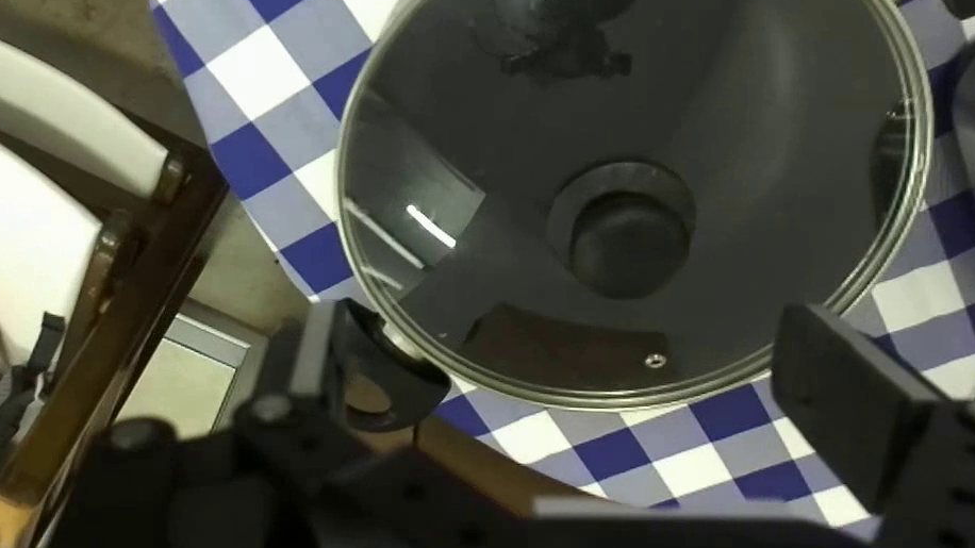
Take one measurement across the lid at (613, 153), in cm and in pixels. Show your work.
Actual size: about 25.2 cm
Edge pixels: (340, 158), (927, 148)
Apparent size = sqrt((927 - 340)^2 + (158 - 148)^2) = 587 px
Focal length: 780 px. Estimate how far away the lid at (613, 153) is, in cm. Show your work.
Distance from the camera = focal length * actual size / apparent size = 780 * 25.2 / 587 = 33.5 cm
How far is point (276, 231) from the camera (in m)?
0.499
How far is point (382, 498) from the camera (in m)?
0.090
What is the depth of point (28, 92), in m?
0.819
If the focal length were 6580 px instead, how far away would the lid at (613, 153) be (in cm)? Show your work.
Distance from the camera = focal length * actual size / apparent size = 6580 * 25.2 / 587 = 282.5 cm
